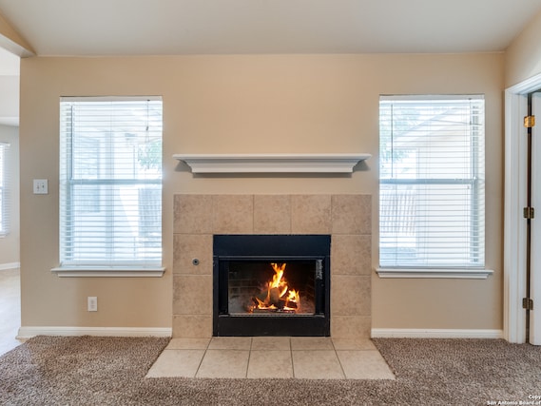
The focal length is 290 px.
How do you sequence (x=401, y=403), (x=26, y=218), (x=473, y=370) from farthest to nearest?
(x=26, y=218) → (x=473, y=370) → (x=401, y=403)

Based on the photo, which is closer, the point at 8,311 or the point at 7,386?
the point at 7,386

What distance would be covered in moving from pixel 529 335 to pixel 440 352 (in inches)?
30.1

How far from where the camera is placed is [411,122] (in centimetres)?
228

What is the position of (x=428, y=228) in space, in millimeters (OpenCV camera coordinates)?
(1244, 203, 2283)

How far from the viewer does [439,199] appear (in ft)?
7.46

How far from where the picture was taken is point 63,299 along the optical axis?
224cm

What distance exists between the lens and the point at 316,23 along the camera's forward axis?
2.01m

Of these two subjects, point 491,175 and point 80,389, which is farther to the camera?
point 491,175

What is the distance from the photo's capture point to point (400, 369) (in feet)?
6.04

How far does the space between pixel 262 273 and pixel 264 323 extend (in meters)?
0.39

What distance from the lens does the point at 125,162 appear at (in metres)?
2.26

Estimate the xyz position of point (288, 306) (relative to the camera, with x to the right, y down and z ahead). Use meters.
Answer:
(0.15, 0.86, 2.36)

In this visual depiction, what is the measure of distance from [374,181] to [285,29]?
4.26ft

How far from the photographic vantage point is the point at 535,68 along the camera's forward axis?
6.49ft

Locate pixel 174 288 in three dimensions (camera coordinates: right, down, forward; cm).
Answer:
(-76, 68, 224)

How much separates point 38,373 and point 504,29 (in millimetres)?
3895

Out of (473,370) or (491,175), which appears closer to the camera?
(473,370)

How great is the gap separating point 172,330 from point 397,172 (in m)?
2.18

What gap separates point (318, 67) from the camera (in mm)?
2234

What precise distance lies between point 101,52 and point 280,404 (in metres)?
2.71

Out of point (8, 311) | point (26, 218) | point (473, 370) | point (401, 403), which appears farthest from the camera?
point (8, 311)

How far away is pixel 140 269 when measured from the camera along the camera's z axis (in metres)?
2.23
